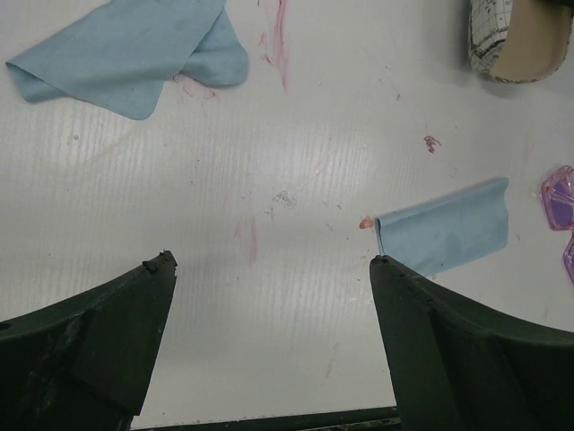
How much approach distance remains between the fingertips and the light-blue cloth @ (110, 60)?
13.1 cm

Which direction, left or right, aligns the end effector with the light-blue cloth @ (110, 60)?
left

